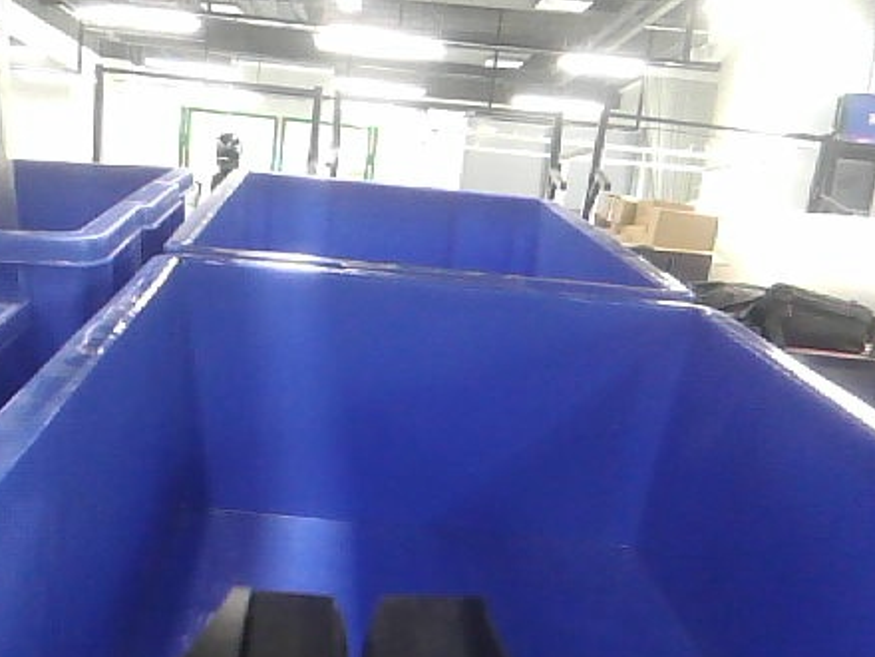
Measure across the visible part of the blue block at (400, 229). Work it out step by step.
Real size ≈ 33.9 cm
Edges: (197, 210), (630, 252)
Apparent size = √((630 - 197)² + (252 - 210)²) = 435 px
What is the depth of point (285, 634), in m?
0.108
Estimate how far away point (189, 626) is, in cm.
51.7
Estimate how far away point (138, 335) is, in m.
0.473
